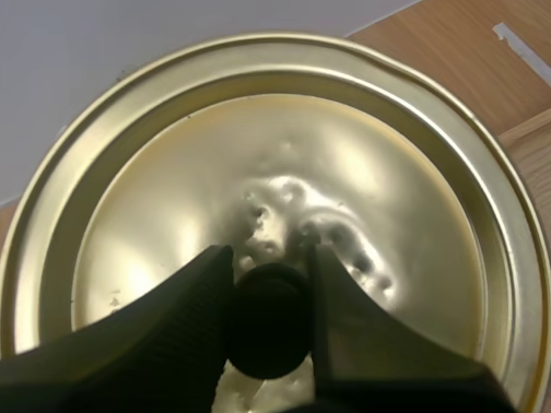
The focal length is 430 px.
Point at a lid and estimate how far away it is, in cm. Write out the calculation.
Pixel: (256, 143)
Opposite edges: (31, 182), (542, 239)
Size in the image = sqrt((542 - 31)**2 + (239 - 182)**2) = 514 px
True size ~ 16.2 cm
Depth = focal length * true size / size in the image = 430 * 16.2 / 514 = 13.6 cm
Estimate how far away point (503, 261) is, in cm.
13.3
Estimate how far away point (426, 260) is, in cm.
14.0
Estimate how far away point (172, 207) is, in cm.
14.3
